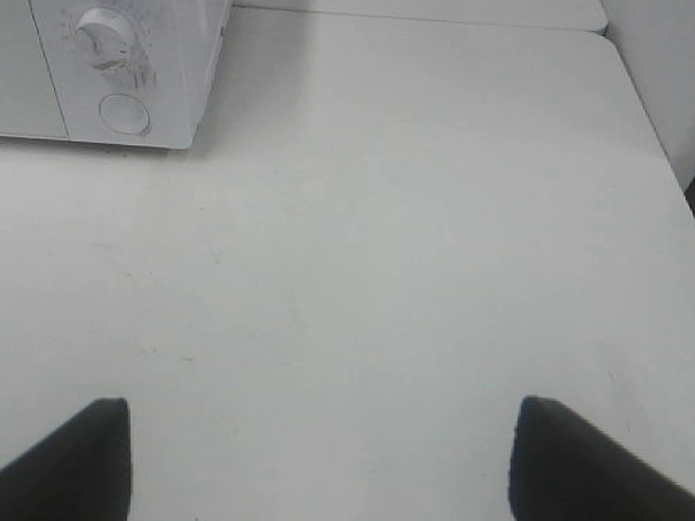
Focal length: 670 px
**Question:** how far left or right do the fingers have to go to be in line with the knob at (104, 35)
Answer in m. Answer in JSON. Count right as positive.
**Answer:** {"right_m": -0.131}

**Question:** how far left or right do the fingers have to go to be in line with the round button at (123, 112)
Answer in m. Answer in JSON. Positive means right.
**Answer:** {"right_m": -0.138}

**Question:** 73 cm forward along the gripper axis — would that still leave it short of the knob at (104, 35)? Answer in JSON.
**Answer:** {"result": false}

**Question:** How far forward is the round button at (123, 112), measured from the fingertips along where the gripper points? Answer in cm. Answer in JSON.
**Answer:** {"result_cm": 40.1}

